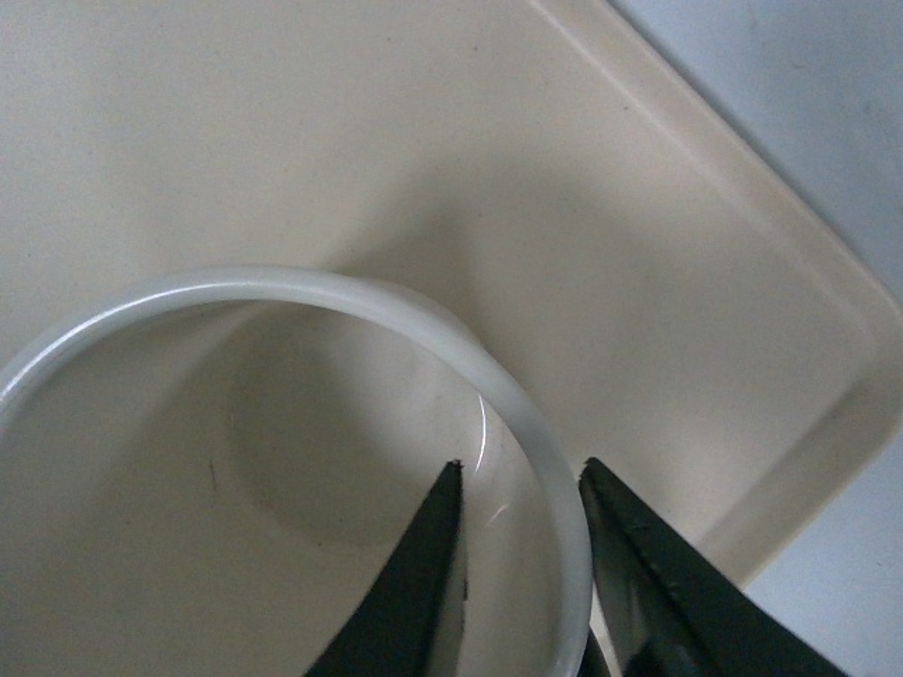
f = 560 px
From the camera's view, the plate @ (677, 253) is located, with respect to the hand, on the right.
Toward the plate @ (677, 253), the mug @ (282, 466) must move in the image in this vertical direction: up.
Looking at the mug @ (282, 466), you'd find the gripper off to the right in this shot.
